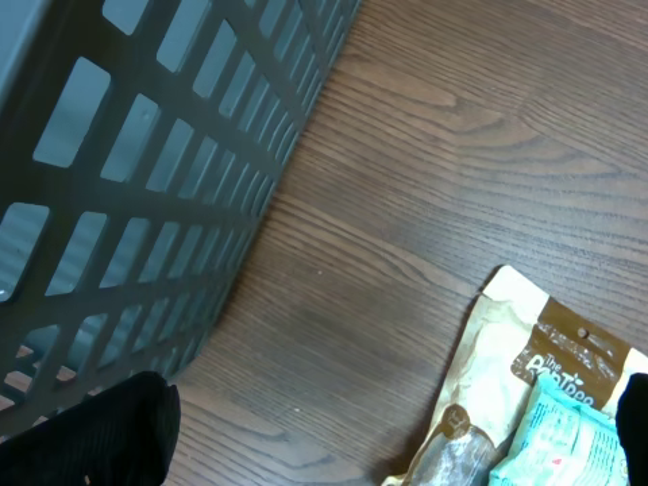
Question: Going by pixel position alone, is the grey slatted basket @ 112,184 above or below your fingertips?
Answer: Above.

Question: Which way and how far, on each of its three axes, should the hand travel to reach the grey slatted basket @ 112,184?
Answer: Left 81 millimeters, up 30 millimeters, forward 56 millimeters.

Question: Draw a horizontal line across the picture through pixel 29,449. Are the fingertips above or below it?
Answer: Above.

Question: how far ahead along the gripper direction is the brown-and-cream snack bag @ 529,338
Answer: 178 millimeters.

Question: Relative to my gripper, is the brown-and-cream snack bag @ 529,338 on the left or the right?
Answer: Right.

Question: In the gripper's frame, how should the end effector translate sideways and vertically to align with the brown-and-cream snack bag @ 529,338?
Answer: Right 104 millimeters, down 123 millimeters.

